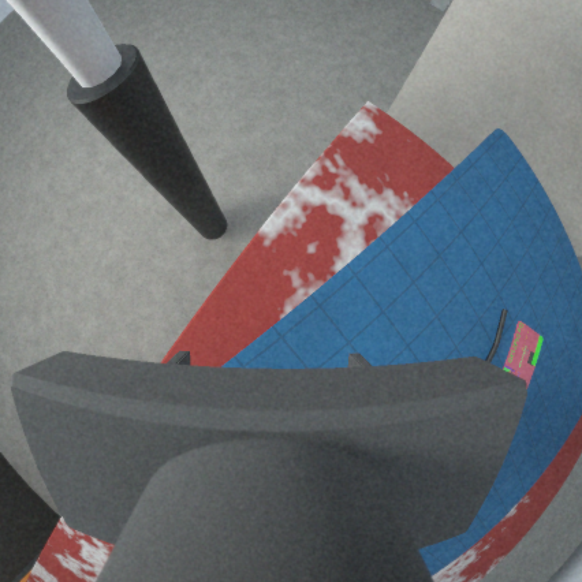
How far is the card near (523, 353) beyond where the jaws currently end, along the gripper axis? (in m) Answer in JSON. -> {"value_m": 0.034}
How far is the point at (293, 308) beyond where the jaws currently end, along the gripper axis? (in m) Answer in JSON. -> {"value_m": 0.043}
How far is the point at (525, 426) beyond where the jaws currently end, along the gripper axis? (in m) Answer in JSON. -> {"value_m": 0.023}
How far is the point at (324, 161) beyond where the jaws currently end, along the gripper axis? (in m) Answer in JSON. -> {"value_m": 0.059}
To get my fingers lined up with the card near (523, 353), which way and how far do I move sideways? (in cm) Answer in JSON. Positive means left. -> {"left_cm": -25.1}
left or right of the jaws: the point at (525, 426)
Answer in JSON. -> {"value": "right"}
